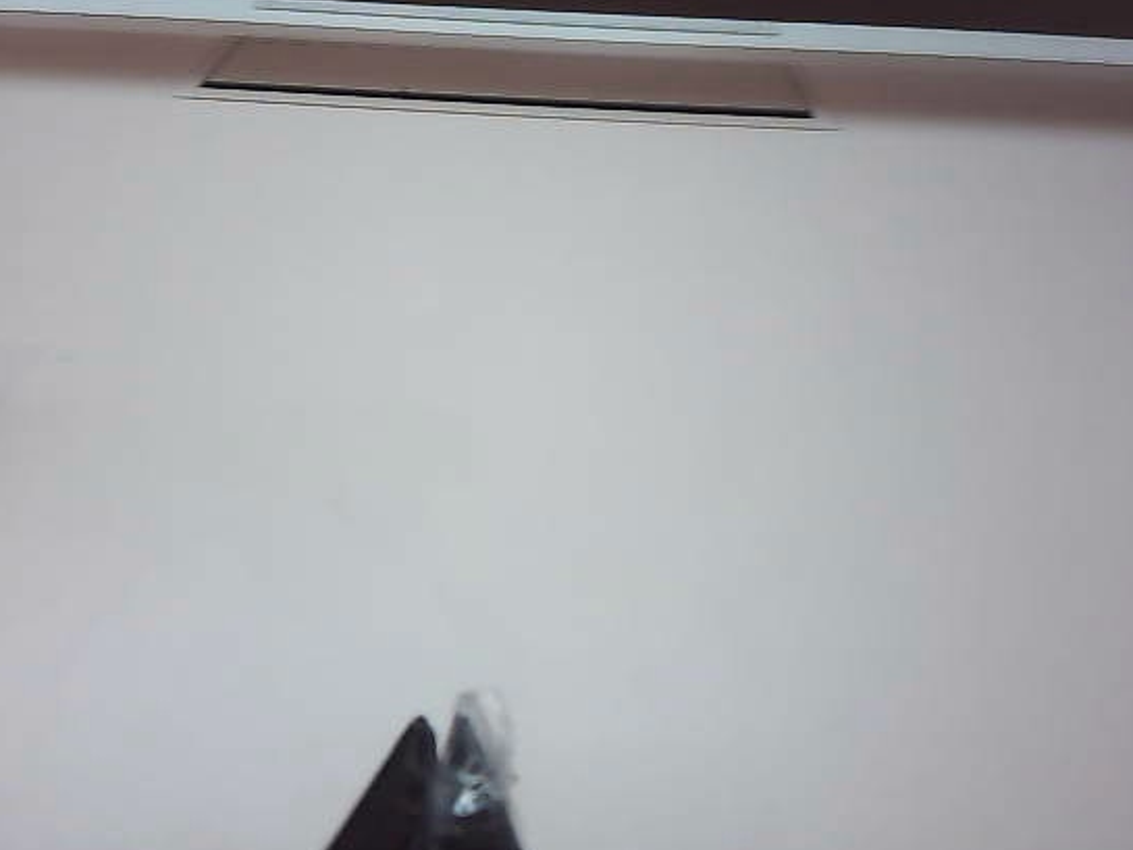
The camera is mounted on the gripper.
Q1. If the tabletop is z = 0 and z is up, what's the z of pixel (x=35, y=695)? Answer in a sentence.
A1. Pixel (x=35, y=695) is 0.0cm above the tabletop.

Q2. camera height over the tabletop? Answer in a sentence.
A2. The lens's height over the tabletop is 21.0cm.

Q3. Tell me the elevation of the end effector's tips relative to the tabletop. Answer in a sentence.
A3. The tool tip's height over the tabletop is 12.4cm.

